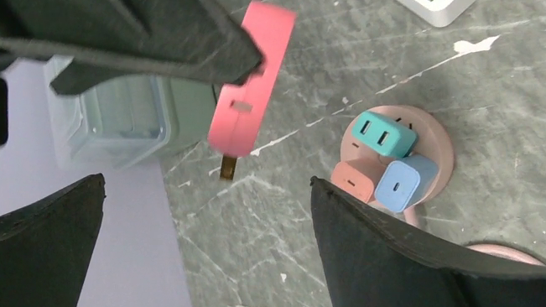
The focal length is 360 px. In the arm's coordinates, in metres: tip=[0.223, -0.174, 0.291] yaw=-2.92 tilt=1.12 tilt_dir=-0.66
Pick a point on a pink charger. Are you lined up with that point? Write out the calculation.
Pink charger: pixel (269, 21)
Going straight down, the gripper lands at: (467, 132)
Gap right in the picture ≈ 0.032 m (measured in the arm's xy plane; from this camera angle, the point appears left of the landing spot)
Gap up in the picture ≈ 0.057 m
Picture right, in the arm's axes = (cos(yaw), sin(yaw)) = (cos(-2.92), sin(-2.92)) = (-0.976, -0.220)
Picture up, in the arm's axes = (-sin(yaw), cos(yaw)) = (0.220, -0.976)
Move = gap right * picture right + gap up * picture up = 0.032 * (-0.976, -0.220) + 0.057 * (0.220, -0.976) = (-0.019, -0.063) m
New position = tip + move = (0.223, -0.174) + (-0.019, -0.063) = (0.204, -0.237) m
Distance to move = sqrt((-0.019)^2 + (-0.063)^2) = 0.066 m
Lined up (within 0.02 m)? 0.066 >= 0.02, so no
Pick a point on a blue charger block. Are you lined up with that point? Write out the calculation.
Blue charger block: pixel (410, 173)
Going straight down, the gripper lands at: (467, 132)
Gap right in the picture ≈ -0.014 m
Gap up in the picture ≈ -0.030 m
Picture right, in the arm's axes = (cos(yaw), sin(yaw)) = (cos(-2.92), sin(-2.92)) = (-0.976, -0.220)
Picture up, in the arm's axes = (-sin(yaw), cos(yaw)) = (0.220, -0.976)
Move = gap right * picture right + gap up * picture up = -0.014 * (-0.976, -0.220) + (-0.030) * (0.220, -0.976) = (0.007, 0.032) m
New position = tip + move = (0.223, -0.174) + (0.007, 0.032) = (0.230, -0.142) m
Distance to move = sqrt(0.007^2 + 0.032^2) = 0.033 m
Lined up (within 0.02 m)? 0.033 >= 0.02, so no
